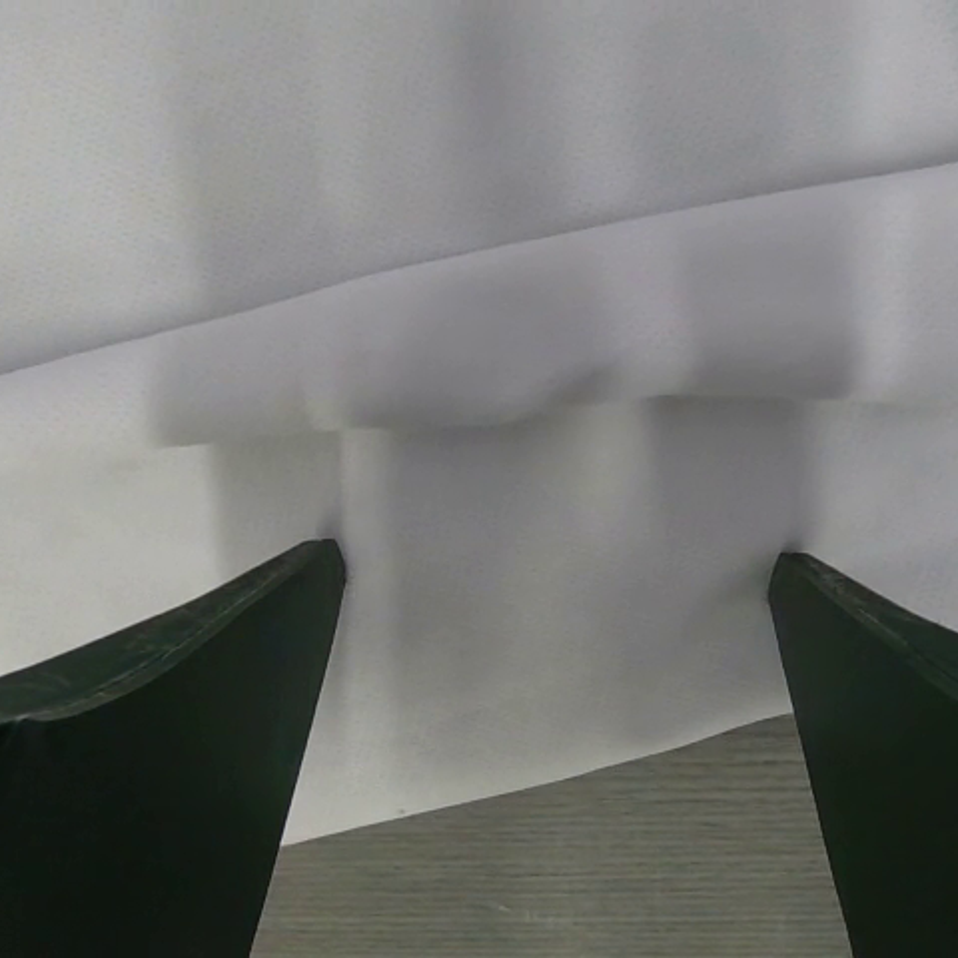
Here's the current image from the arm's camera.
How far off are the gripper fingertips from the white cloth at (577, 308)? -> Distance is 2.0 inches.
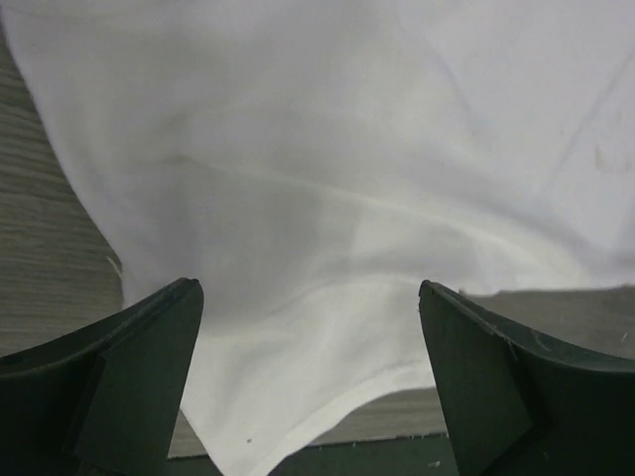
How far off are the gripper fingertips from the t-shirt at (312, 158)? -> Distance is 2.5 inches.
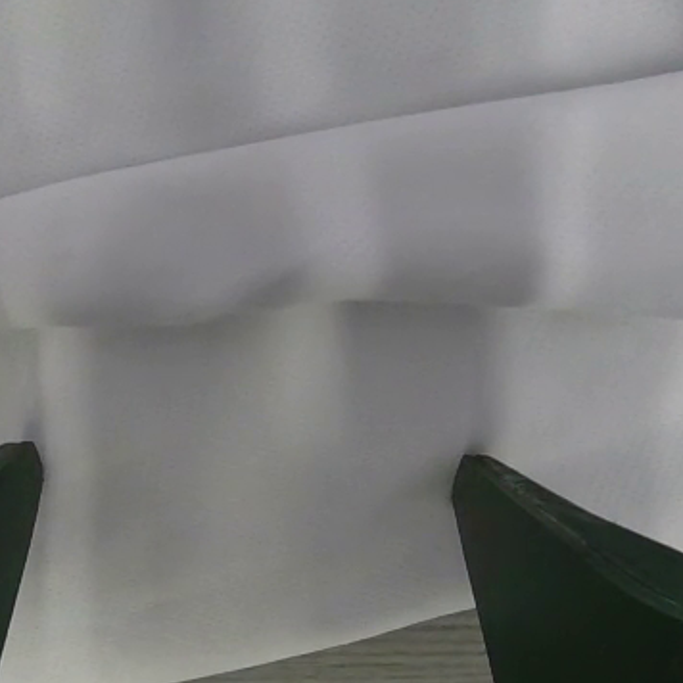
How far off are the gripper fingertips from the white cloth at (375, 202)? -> Distance is 2.3 inches.
